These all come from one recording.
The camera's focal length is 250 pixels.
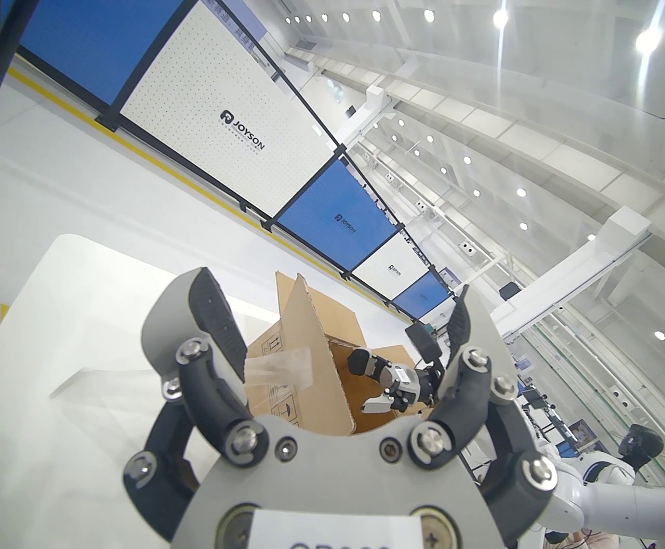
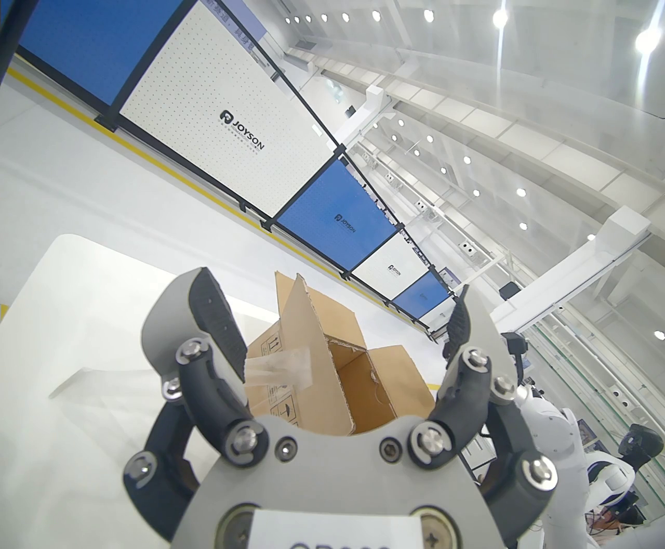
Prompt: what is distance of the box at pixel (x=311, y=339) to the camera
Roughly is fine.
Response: Seen from the camera, the box at pixel (x=311, y=339) lies at a depth of 33 cm.

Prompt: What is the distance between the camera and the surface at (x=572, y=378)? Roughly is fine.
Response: From where the picture was taken, the surface at (x=572, y=378) is about 584 cm away.

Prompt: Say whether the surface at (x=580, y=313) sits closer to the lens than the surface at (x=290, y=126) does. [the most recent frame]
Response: no

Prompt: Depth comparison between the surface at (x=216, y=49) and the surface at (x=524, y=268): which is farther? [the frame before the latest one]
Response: For the surface at (x=216, y=49) versus the surface at (x=524, y=268), the deeper object is the surface at (x=524, y=268).

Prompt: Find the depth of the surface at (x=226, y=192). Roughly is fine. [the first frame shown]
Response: The distance from the camera to the surface at (x=226, y=192) is 231 cm.

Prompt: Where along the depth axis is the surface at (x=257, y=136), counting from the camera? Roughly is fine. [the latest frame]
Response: By my estimate, the surface at (x=257, y=136) is 209 cm from the camera.

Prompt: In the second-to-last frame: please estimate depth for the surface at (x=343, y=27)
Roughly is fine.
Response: The distance from the camera to the surface at (x=343, y=27) is 612 cm.

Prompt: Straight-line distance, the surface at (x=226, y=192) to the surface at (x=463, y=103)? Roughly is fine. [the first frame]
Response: As the crow flies, the surface at (x=226, y=192) to the surface at (x=463, y=103) is 604 cm.

